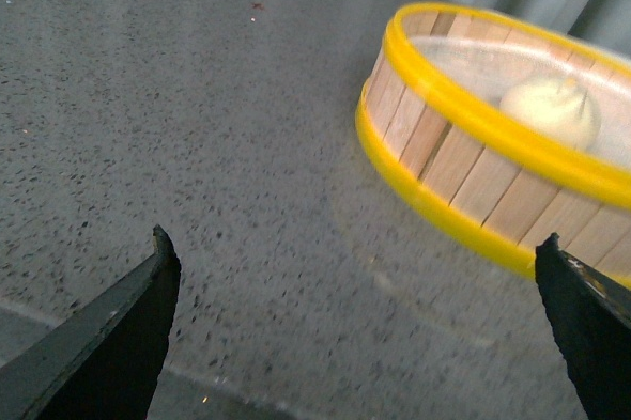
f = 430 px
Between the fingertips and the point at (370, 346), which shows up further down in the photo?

the point at (370, 346)

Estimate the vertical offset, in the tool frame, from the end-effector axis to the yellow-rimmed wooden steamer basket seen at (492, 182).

down by 0.032 m

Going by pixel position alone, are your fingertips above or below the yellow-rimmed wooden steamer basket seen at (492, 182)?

below

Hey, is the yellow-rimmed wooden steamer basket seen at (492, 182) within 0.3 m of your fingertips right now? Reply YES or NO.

YES

